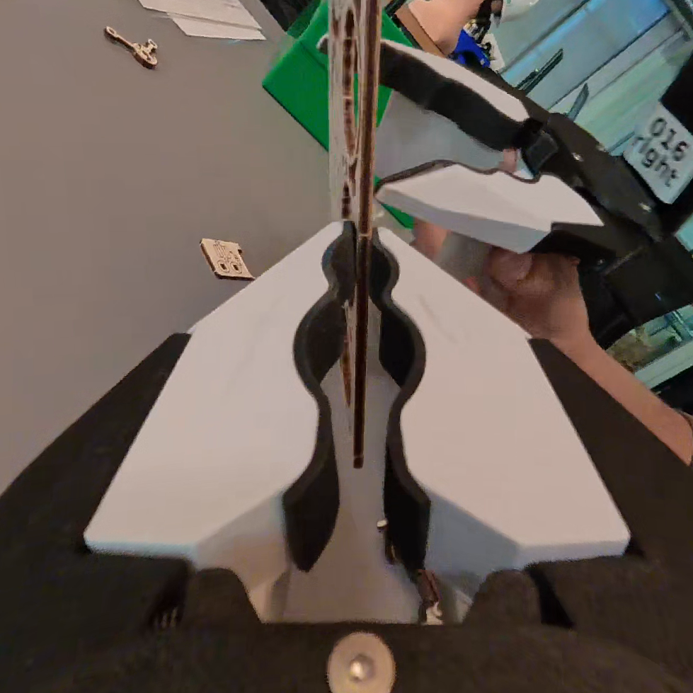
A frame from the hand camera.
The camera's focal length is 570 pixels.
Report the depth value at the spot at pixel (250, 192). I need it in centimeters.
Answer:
The spot at pixel (250, 192) sits about 34.3 centimeters away.
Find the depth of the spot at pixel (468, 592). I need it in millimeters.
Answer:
The depth is 76 millimeters.
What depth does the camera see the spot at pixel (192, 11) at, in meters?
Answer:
Roughly 0.437 meters from the viewpoint.
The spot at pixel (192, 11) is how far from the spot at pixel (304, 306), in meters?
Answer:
I'd say 0.443 meters.
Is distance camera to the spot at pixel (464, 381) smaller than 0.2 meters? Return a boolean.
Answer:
True
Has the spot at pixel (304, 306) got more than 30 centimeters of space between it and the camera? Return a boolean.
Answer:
False
